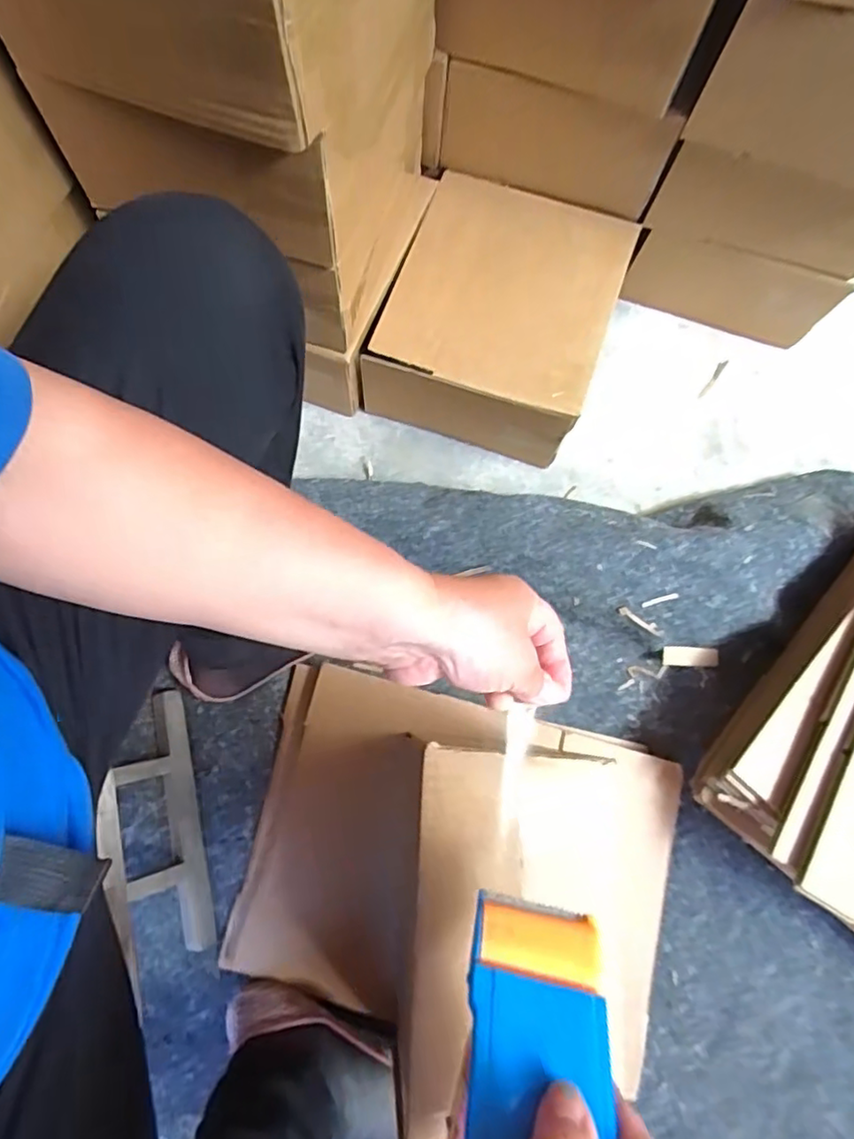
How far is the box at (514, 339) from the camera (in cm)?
71.2
